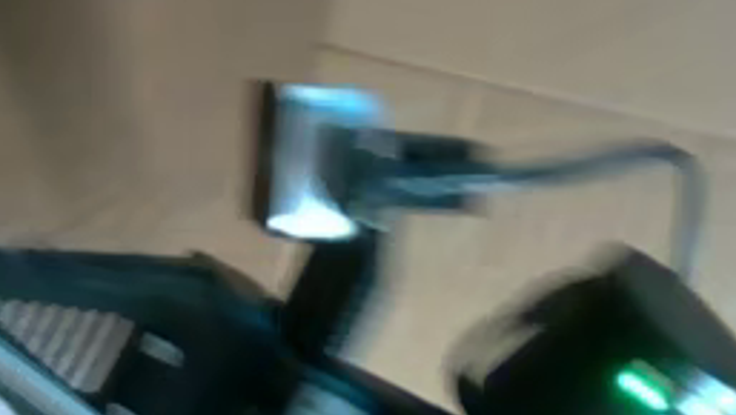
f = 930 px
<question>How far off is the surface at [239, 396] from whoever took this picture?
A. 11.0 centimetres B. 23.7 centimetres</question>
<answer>B.</answer>
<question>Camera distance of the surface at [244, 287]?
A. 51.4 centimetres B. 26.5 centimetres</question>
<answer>B.</answer>
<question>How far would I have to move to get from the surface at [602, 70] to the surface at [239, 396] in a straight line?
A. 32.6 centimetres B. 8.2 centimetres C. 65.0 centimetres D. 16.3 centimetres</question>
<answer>C.</answer>
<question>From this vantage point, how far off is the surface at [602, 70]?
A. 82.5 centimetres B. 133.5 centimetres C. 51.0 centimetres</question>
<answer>A.</answer>
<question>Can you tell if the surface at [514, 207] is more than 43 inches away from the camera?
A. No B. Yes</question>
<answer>A.</answer>
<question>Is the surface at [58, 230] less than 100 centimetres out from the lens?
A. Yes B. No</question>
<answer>A.</answer>
